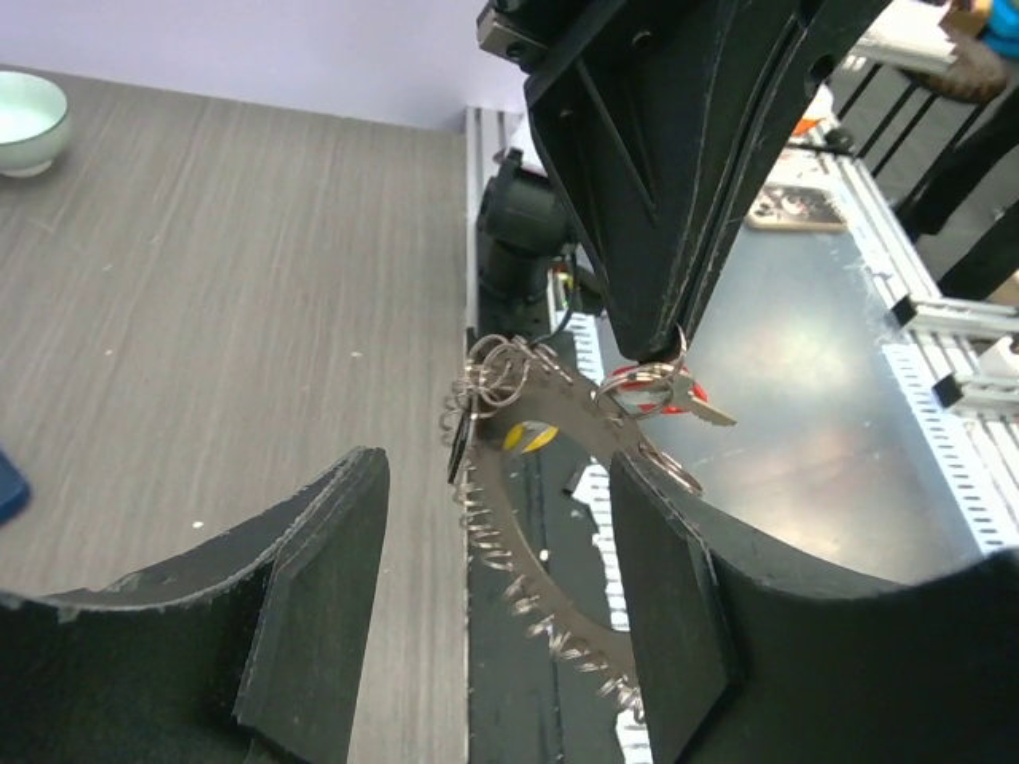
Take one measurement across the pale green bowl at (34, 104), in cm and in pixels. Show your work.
Actual span ≈ 9.3 cm
Edge pixels: (35, 77), (35, 174)
Span in pixels = 174 - 77 = 97 px
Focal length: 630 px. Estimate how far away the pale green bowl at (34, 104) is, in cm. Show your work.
Depth = focal length * actual span / span in pixels = 630 * 9.3 / 97 = 60.4 cm
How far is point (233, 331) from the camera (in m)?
0.526
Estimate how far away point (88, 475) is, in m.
0.433
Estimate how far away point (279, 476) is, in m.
0.461
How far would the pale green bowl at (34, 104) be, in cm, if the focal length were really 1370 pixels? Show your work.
Depth = focal length * actual span / span in pixels = 1370 * 9.3 / 97 = 131.4 cm
